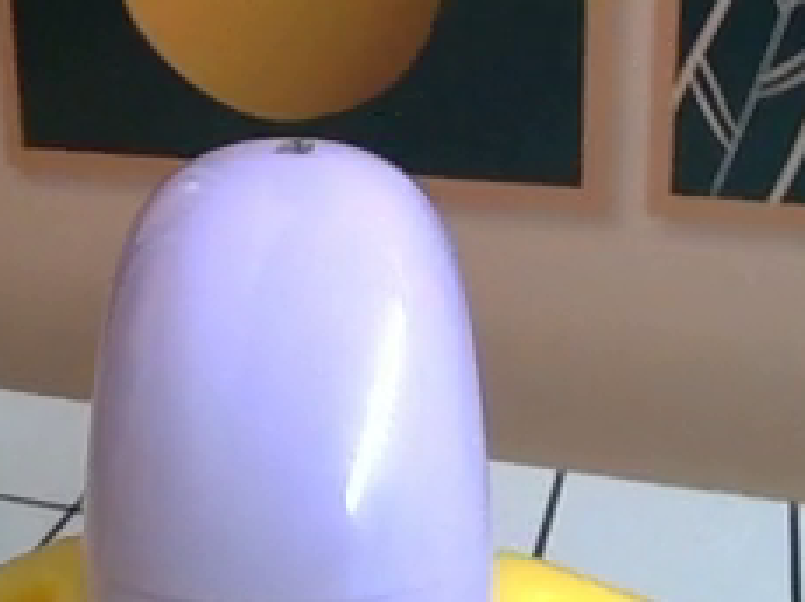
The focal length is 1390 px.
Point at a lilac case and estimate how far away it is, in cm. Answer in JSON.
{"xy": [292, 537], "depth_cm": 5.9}
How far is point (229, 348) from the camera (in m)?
0.06
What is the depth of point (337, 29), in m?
0.69
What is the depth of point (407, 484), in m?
0.06
